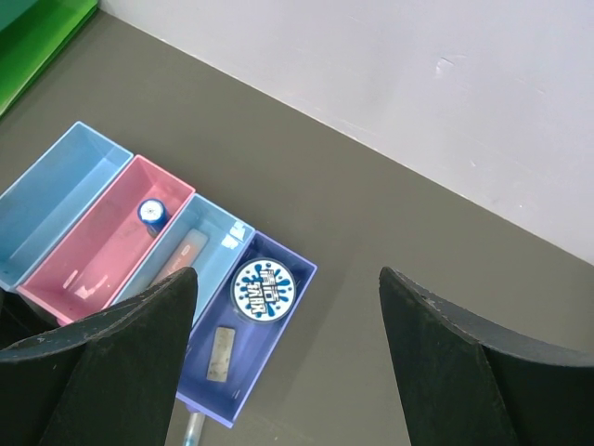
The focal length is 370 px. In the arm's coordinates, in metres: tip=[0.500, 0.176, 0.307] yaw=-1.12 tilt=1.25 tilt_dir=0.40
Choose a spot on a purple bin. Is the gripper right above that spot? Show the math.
Purple bin: pixel (219, 400)
Spot straight below the gripper: (249, 332)
Error right in the picture ≈ -0.028 m
Error up in the picture ≈ -0.067 m
Picture right, in the arm's axes = (cos(yaw), sin(yaw)) = (cos(-1.12), sin(-1.12)) = (0.436, -0.900)
Picture up, in the arm's axes = (-sin(yaw), cos(yaw)) = (0.900, 0.436)
Move = error right × picture right + error up × picture up = -0.028 × (0.436, -0.900) + (-0.067) × (0.900, 0.436) = (-0.073, -0.004) m
Goal = tip + move = (0.500, 0.176) + (-0.073, -0.004) = (0.427, 0.172) m
Distance to move = √((-0.073)² + (-0.004)²) = 0.073 m
Lined up (within 0.02 m)? 0.073 ≥ 0.02, so no
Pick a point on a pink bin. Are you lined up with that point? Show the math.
Pink bin: pixel (79, 279)
Spot straight below the gripper: (249, 332)
Error right in the picture ≈ -0.187 m
Error up in the picture ≈ 0.052 m
Picture right, in the arm's axes = (cos(yaw), sin(yaw)) = (cos(-1.12), sin(-1.12)) = (0.436, -0.900)
Picture up, in the arm's axes = (-sin(yaw), cos(yaw)) = (0.900, 0.436)
Move = error right × picture right + error up × picture up = -0.187 × (0.436, -0.900) + 0.052 × (0.900, 0.436) = (-0.035, 0.191) m
Goal = tip + move = (0.500, 0.176) + (-0.035, 0.191) = (0.465, 0.367) m
Distance to move = √((-0.035)² + 0.191²) = 0.194 m
Lined up (within 0.02 m)? 0.194 ≥ 0.02, so no
